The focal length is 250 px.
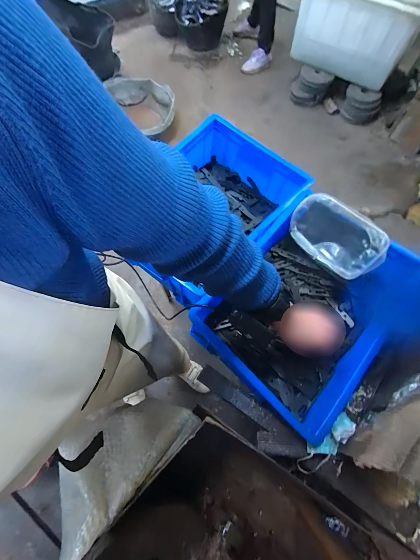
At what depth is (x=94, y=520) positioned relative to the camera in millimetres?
349

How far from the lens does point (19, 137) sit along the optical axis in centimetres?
17.4

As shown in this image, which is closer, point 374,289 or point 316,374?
point 316,374

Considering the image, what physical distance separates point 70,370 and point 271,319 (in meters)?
0.42

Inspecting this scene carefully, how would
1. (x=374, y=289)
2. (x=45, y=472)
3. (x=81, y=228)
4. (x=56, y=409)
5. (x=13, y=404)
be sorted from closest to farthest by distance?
(x=13, y=404) → (x=56, y=409) → (x=81, y=228) → (x=374, y=289) → (x=45, y=472)

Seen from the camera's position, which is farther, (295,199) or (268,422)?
(295,199)

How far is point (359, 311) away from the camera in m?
0.55

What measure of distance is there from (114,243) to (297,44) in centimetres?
233.5

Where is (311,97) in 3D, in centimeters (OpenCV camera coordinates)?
(67.2, -119.1, 185.5)

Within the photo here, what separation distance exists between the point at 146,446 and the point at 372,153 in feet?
6.77

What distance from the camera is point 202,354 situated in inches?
44.59

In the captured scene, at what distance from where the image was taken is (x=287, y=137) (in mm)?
1921

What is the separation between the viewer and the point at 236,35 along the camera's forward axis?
2246 mm

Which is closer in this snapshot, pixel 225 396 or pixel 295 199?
pixel 225 396

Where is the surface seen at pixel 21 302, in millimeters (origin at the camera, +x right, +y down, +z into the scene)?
(-112, 14, 148)

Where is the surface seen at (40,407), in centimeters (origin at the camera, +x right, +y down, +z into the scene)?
(-11.6, 8.8, 16.2)

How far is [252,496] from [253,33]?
2.83 m

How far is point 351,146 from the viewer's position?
5.765 ft

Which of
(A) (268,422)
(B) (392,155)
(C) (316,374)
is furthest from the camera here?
(B) (392,155)

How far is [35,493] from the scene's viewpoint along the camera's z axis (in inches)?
36.55

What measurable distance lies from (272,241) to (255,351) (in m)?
0.25

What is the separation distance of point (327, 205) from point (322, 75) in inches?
68.12

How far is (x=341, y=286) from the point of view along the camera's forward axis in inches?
22.55
